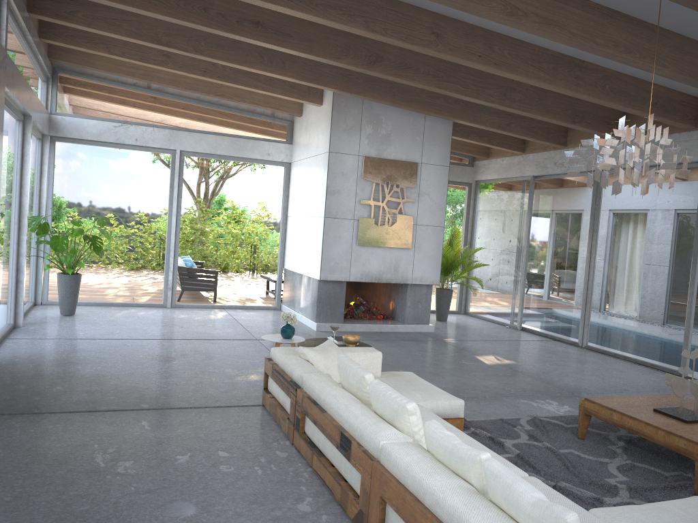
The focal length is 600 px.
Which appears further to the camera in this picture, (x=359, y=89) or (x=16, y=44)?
(x=359, y=89)

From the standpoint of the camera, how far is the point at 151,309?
997cm

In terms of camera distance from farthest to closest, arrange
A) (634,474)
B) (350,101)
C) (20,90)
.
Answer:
(350,101) → (20,90) → (634,474)

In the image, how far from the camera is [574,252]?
9.67 meters

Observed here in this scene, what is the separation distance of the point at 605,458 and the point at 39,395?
14.7 ft

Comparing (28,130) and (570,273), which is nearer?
(28,130)

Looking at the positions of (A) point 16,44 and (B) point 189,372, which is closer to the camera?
(B) point 189,372

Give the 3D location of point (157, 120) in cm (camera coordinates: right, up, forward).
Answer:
(-319, 235, 1008)

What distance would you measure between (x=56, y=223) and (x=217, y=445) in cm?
690

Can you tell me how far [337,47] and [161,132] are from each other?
429cm

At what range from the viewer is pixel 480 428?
495cm

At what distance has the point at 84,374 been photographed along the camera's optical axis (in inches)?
226

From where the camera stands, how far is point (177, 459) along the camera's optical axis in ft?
12.8

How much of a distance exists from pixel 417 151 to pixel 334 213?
169 cm

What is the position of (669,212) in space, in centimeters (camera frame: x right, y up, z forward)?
(427, 66, 804)

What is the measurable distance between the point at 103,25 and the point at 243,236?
439 centimetres

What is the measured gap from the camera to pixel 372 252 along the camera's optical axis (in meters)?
9.31

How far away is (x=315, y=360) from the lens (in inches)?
186

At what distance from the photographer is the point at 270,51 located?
792 centimetres

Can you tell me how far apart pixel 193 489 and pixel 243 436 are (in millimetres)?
919

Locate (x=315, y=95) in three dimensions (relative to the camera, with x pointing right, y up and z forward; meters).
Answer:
(-0.52, 2.55, 9.28)

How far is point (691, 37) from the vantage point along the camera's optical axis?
5.81 m

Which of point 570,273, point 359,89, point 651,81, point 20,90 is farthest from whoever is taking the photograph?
point 570,273
